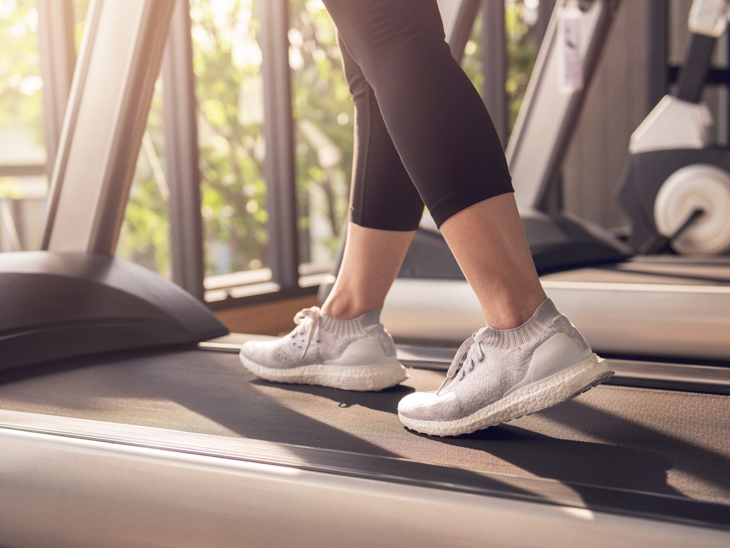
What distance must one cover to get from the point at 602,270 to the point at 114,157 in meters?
1.44

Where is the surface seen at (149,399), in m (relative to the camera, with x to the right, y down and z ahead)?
(-0.33, 0.19, 1.11)

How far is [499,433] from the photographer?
87 cm

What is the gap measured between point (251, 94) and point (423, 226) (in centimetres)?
126

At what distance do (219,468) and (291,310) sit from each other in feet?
7.69

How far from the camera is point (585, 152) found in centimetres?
549

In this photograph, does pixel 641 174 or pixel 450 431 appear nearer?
pixel 450 431

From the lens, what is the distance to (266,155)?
3035mm

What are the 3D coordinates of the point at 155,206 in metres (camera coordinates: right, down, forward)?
(-0.79, -0.25, 2.74)

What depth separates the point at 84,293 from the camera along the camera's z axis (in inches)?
59.3

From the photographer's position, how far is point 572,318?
1745 mm

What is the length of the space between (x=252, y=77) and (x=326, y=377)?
221cm

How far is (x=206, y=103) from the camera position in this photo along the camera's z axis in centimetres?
292

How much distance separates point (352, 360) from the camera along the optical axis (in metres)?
1.09

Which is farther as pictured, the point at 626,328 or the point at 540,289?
the point at 626,328

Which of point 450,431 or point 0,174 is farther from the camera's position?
point 0,174

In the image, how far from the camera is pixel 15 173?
2.43 meters

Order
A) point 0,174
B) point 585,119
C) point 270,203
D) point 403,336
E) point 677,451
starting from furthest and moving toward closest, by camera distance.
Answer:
1. point 585,119
2. point 270,203
3. point 0,174
4. point 403,336
5. point 677,451

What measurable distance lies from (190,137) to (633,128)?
401cm

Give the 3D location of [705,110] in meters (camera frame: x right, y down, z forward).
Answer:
(1.55, -0.74, 3.24)

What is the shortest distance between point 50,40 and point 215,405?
67.3 inches

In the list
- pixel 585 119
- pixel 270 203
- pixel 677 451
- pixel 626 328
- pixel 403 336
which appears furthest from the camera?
pixel 585 119

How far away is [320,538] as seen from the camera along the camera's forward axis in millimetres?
724
